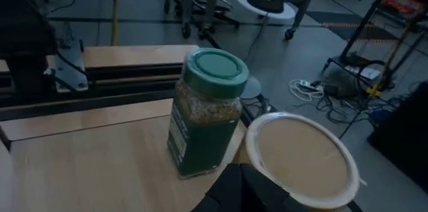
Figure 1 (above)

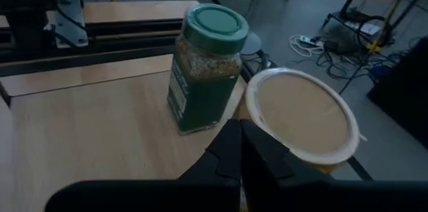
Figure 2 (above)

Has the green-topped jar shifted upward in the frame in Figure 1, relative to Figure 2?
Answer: no
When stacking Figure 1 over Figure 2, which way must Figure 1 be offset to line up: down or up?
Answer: up
